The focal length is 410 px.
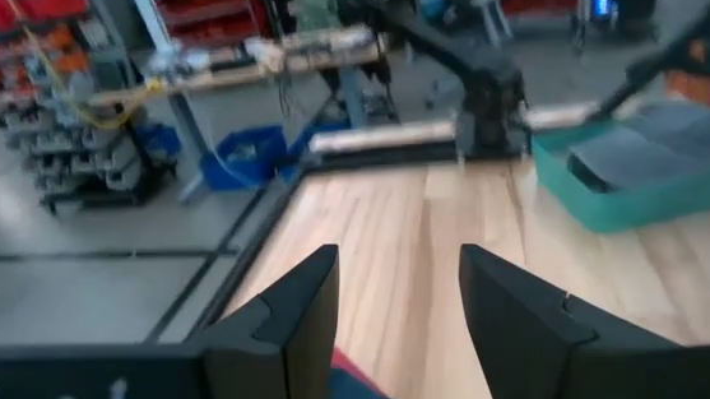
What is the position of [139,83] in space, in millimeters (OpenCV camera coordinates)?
(-1312, -708, 2521)

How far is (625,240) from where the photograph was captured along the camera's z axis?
50.4 cm

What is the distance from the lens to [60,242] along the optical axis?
2.80 m

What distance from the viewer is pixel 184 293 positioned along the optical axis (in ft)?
6.75

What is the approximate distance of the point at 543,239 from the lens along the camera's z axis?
538mm

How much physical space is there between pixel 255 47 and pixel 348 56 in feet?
2.24

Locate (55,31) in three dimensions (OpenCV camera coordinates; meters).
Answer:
(-1.784, -1.003, 2.460)

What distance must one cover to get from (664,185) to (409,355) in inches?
14.34

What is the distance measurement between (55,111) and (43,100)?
3.47 inches

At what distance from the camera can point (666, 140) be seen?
1.614 ft

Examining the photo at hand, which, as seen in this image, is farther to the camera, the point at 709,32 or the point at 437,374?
the point at 709,32

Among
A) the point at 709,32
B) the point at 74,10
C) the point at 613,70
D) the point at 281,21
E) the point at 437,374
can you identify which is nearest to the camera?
the point at 437,374

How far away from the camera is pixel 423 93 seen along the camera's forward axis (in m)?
3.27

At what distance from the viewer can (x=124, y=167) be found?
9.618 ft

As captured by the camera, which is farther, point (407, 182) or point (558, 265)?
point (407, 182)

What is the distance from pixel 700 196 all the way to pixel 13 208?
4463mm

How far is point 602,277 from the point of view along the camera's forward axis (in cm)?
46.4

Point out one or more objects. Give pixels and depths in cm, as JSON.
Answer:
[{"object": "grey hat", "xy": [667, 145], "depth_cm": 48.8}, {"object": "teal tray", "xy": [578, 196], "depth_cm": 52.7}]
